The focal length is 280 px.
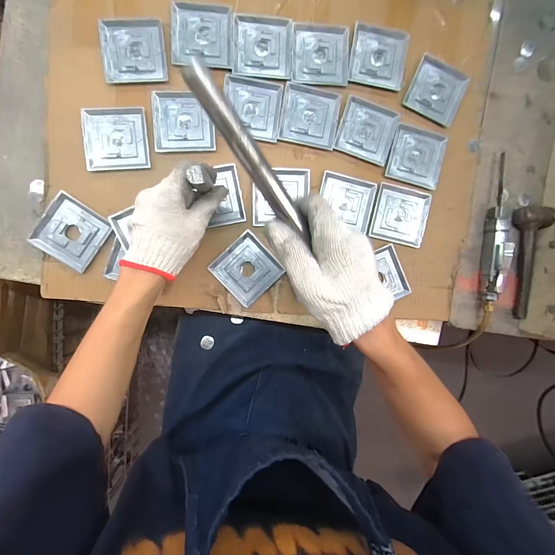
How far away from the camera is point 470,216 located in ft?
1.569

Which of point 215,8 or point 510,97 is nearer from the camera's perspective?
point 215,8

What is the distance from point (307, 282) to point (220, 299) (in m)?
0.229

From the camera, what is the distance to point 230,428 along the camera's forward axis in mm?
424

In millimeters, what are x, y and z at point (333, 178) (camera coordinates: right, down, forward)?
(92, -162, 452)

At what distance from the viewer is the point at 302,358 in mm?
482

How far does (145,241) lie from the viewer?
12.82 inches

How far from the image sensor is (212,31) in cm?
42.4

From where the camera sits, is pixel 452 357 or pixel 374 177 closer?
pixel 374 177

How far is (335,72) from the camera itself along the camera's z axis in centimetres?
44.5

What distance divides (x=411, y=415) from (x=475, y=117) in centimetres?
49.5

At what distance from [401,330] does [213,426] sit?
0.345m

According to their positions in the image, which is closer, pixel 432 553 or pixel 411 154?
pixel 432 553

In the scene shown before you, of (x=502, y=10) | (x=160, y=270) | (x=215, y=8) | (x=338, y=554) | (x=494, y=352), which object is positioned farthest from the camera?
(x=494, y=352)

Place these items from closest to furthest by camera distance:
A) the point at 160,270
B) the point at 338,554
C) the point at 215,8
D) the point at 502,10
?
the point at 338,554
the point at 160,270
the point at 215,8
the point at 502,10

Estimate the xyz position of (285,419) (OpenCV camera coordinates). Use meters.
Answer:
(0.011, 0.213, 0.415)

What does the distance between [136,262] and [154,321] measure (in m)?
0.886

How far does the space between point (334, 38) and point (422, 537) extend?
2.119 ft

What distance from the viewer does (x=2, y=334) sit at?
50.5 centimetres

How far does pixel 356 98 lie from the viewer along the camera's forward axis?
0.446 metres

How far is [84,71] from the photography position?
0.411 meters

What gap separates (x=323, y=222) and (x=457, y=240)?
35.9 cm

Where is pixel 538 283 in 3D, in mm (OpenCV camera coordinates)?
(436, 10, 463)
